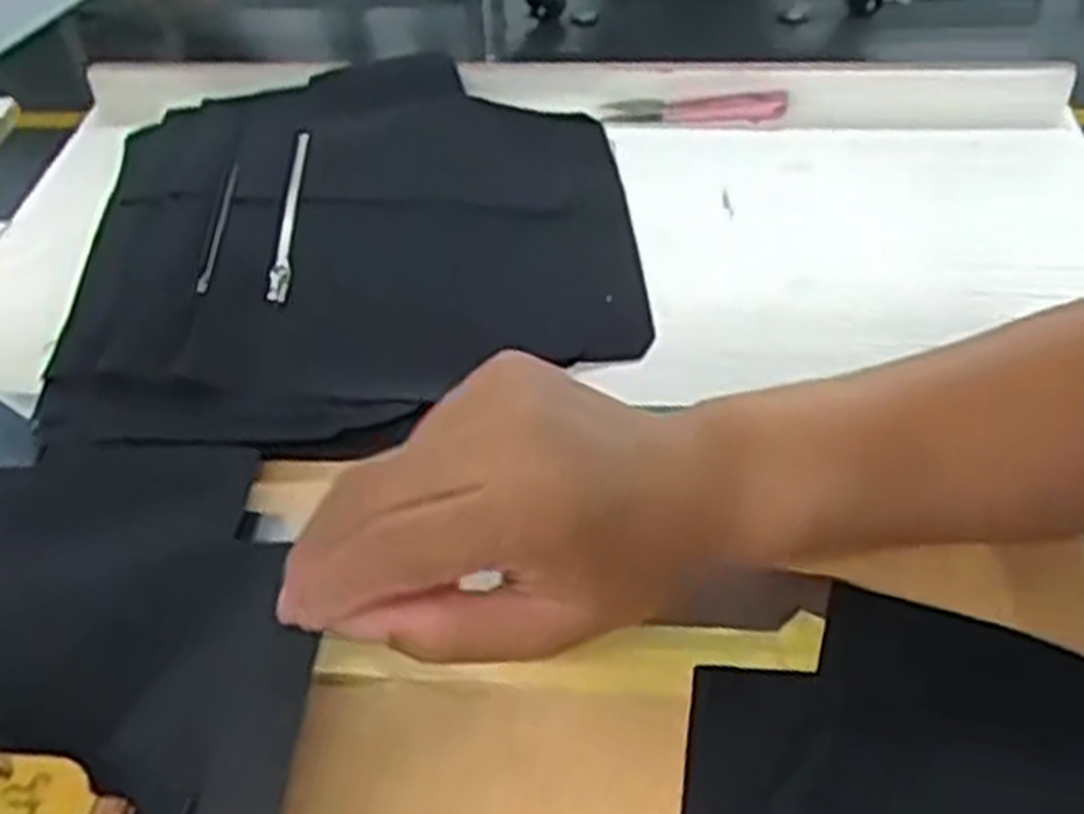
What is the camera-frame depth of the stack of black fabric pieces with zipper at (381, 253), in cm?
54.6
